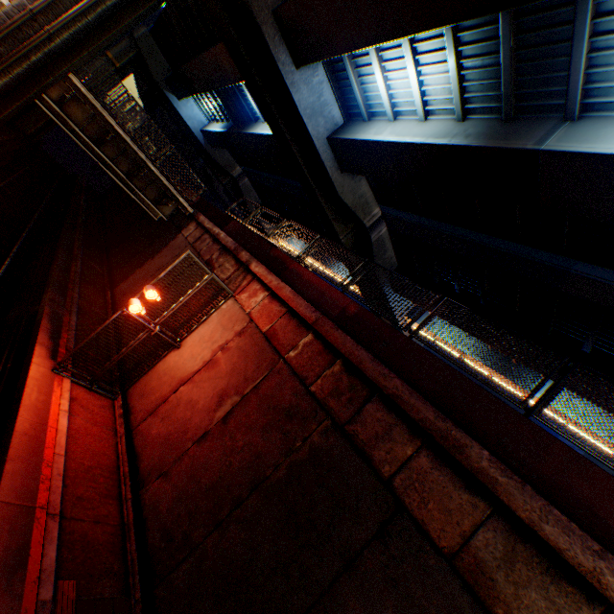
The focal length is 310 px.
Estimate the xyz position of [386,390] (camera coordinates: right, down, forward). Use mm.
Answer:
(1471, 1561, 5707)

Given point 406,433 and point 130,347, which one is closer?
point 406,433

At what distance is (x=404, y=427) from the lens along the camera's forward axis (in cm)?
534

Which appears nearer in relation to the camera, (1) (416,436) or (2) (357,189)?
(1) (416,436)

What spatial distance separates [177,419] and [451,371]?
681 centimetres

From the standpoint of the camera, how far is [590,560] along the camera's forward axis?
11.2ft

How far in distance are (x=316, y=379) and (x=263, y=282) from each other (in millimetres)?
4337

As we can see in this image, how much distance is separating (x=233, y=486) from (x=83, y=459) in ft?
12.3

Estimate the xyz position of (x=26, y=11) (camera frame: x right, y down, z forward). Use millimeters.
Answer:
(-8826, -9279, 9656)

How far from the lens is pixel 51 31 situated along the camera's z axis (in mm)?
10039

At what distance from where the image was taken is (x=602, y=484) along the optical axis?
3.99 m

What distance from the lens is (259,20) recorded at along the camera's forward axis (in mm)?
12547

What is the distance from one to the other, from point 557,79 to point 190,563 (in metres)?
14.6

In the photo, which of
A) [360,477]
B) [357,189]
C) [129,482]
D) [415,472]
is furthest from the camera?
[357,189]

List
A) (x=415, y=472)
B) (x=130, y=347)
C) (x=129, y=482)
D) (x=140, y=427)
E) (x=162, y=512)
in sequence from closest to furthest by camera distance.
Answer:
(x=415, y=472) → (x=162, y=512) → (x=129, y=482) → (x=140, y=427) → (x=130, y=347)

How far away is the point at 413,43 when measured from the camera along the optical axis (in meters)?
10.8

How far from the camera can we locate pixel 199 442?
7.31m

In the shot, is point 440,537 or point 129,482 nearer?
point 440,537

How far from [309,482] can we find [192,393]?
173 inches

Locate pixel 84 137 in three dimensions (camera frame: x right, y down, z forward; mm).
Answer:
(-10739, -8187, 14844)

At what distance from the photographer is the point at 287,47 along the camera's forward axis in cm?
1356

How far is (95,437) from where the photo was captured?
7.82m

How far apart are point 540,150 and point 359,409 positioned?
8762 mm
